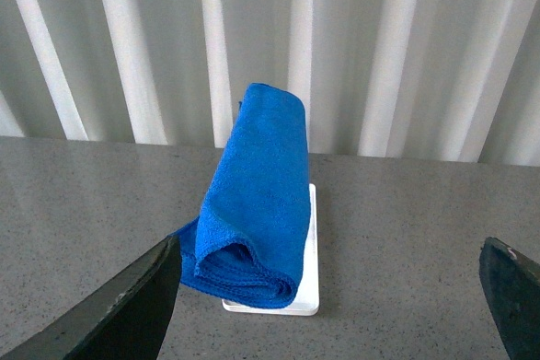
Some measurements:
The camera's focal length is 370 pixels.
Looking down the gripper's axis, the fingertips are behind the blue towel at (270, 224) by 0.166 meters.
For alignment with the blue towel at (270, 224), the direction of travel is left.
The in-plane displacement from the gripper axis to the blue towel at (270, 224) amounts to 0.028 meters to the left and 0.119 meters down.
